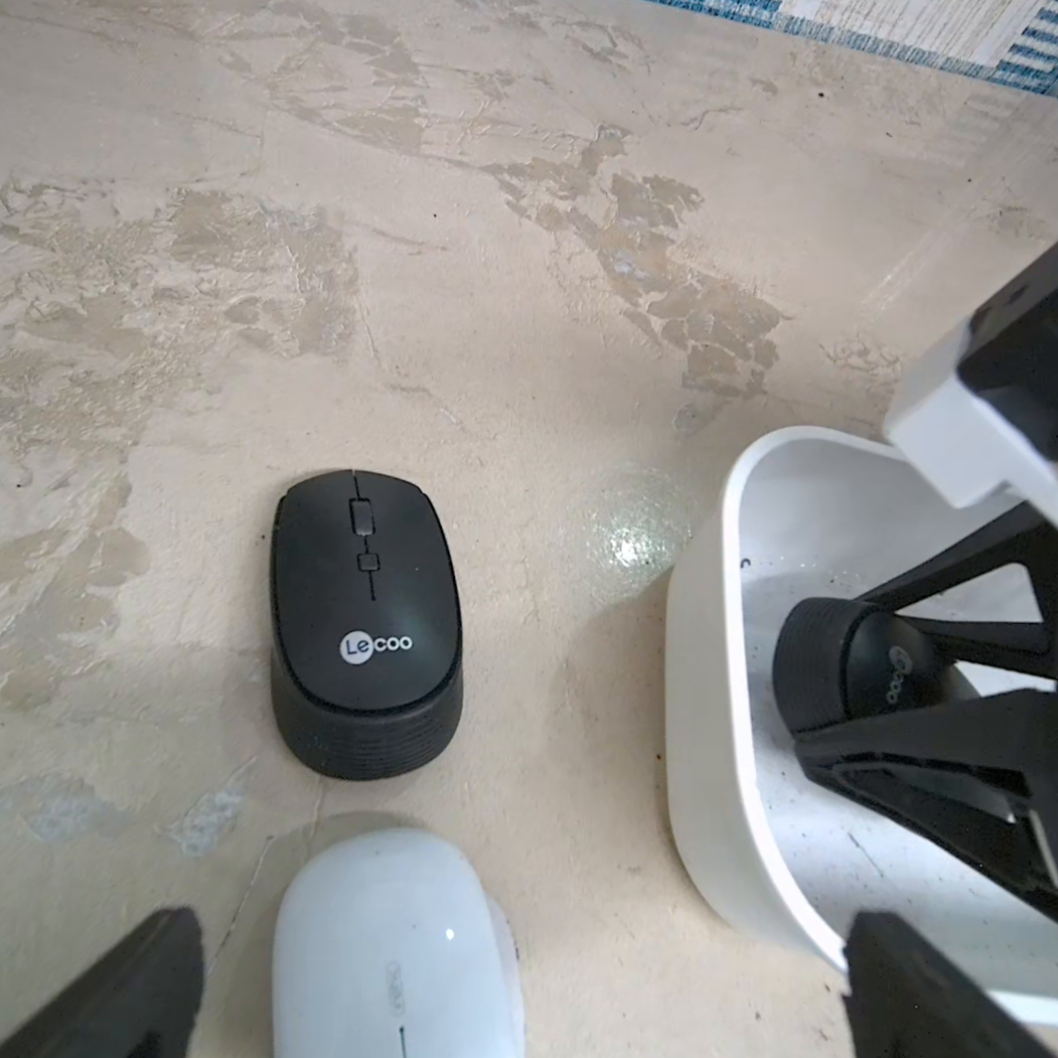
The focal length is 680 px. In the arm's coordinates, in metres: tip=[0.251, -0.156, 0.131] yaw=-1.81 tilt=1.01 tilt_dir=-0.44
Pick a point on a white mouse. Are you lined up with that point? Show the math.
White mouse: at (398, 988)
Going straight down, the gripper lands at: (432, 954)
Offset right in the image ~ -0.008 m
Offset up in the image ~ -0.006 m
Image right, in the arm's axes = (cos(yaw), sin(yaw)) = (cos(-1.81), sin(-1.81)) = (-0.237, -0.972)
Image up, in the arm's axes = (-sin(yaw), cos(yaw)) = (0.972, -0.237)
Move = offset right * image right + offset up * image up = -0.008 * (-0.237, -0.972) + (-0.006) * (0.972, -0.237) = (-0.004, 0.009) m
Target = tip + move = (0.251, -0.156) + (-0.004, 0.009) = (0.247, -0.147) m
Length of the move = sqrt((-0.004)**2 + 0.009**2) = 0.010 m
Lined up (within 0.02 m)? 0.010 < 0.02, so yes
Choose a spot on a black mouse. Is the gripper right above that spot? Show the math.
Black mouse: at (364, 597)
Going straight down, the gripper lands at: (432, 954)
Offset right in the image ~ -0.027 m
Offset up in the image ~ 0.088 m
Image right, in the arm's axes = (cos(yaw), sin(yaw)) = (cos(-1.81), sin(-1.81)) = (-0.237, -0.972)
Image up, in the arm's axes = (-sin(yaw), cos(yaw)) = (0.972, -0.237)
Move = offset right * image right + offset up * image up = -0.027 * (-0.237, -0.972) + 0.088 * (0.972, -0.237) = (0.092, 0.005) m
Target = tip + move = (0.251, -0.156) + (0.092, 0.005) = (0.343, -0.151) m
Length of the move = sqrt(0.092**2 + 0.005**2) = 0.092 m
Lined up (within 0.02 m)? 0.092 >= 0.02, so no
